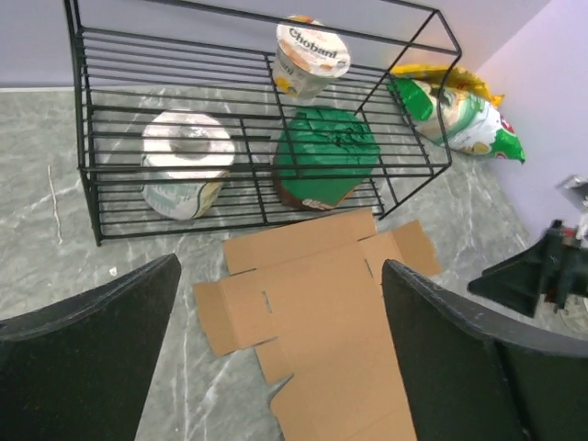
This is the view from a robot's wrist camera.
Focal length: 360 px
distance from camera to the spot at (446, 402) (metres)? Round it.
about 0.09 metres
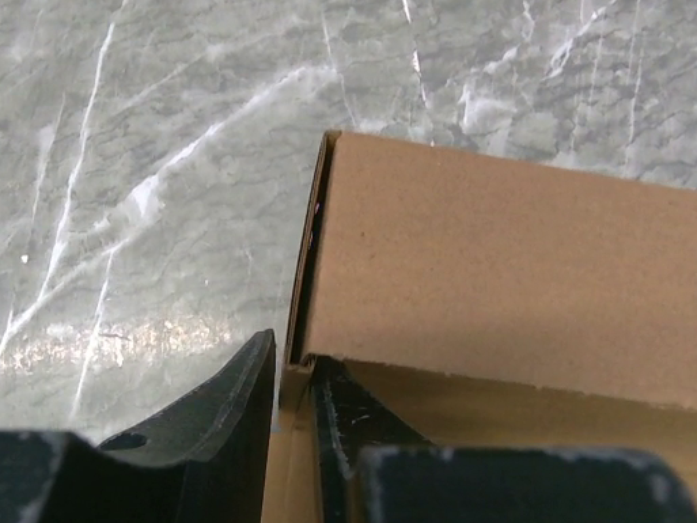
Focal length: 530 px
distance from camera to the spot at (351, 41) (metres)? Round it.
about 0.22 metres
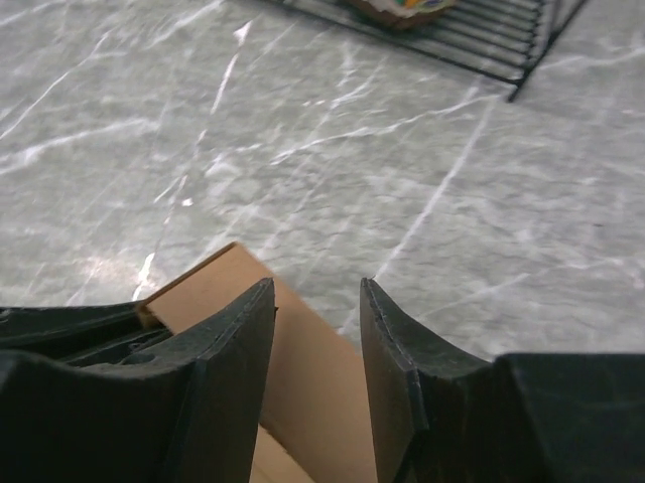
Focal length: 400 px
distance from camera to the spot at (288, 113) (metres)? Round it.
about 0.31 metres
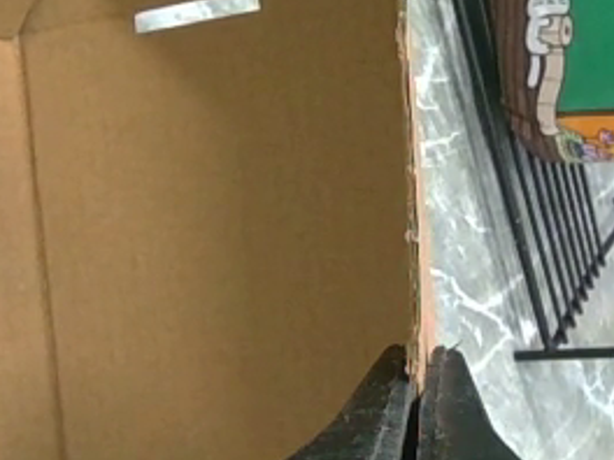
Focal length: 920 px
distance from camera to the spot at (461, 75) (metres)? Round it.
about 0.39 metres
